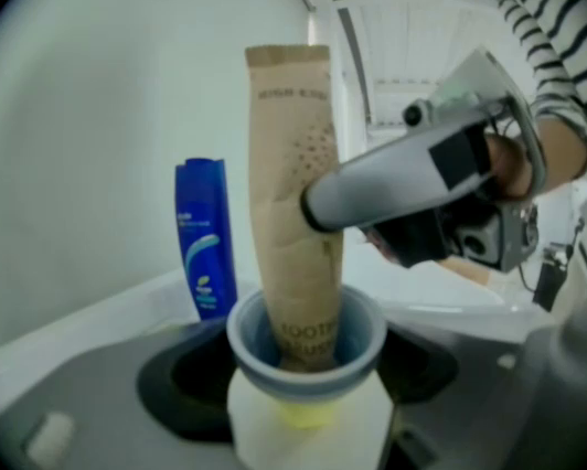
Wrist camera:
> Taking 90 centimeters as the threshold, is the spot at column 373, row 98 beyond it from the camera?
Yes
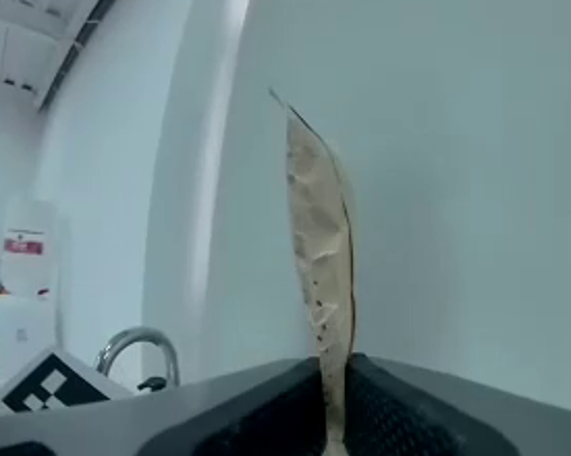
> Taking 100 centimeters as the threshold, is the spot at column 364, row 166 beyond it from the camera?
No
